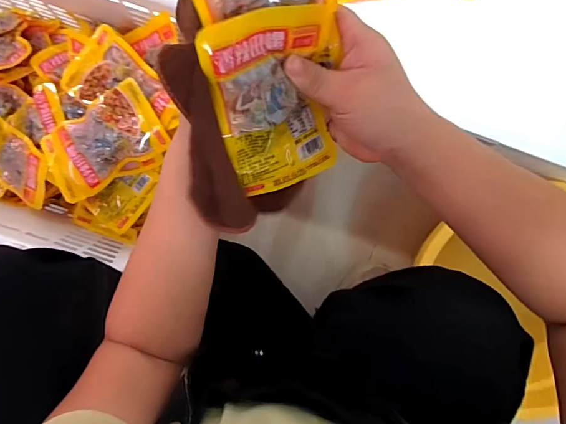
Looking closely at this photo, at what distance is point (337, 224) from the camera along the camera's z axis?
2.189 feet

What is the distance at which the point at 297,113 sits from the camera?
290mm

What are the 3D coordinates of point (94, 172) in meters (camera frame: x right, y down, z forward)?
(-0.211, -0.044, 0.435)

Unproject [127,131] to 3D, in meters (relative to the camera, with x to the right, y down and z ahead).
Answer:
(-0.169, -0.087, 0.424)

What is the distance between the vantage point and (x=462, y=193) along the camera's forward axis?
0.296 m

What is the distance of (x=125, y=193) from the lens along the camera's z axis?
0.472m

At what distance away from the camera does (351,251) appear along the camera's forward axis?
68.5cm

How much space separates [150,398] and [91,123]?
0.288 metres

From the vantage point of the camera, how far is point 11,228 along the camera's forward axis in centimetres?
43.0

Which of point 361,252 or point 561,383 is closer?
point 561,383

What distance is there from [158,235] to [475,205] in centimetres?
23.5

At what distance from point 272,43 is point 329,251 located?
0.471m

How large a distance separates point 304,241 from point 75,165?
14.52 inches

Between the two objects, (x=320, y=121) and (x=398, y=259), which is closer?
(x=320, y=121)

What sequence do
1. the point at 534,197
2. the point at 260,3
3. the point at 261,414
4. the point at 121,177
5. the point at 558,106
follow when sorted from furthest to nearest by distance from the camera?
1. the point at 558,106
2. the point at 121,177
3. the point at 534,197
4. the point at 261,414
5. the point at 260,3

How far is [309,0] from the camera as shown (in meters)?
0.244

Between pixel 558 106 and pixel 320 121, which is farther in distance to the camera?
pixel 558 106

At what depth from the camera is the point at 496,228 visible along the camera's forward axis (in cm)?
30.1

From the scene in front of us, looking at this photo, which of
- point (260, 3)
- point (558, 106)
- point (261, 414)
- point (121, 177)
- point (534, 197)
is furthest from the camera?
point (558, 106)

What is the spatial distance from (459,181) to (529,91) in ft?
1.515

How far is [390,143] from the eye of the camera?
0.274 meters

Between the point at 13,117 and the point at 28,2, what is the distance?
16.3 centimetres

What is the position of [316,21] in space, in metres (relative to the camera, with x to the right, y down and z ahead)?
(0.020, -0.116, 0.250)
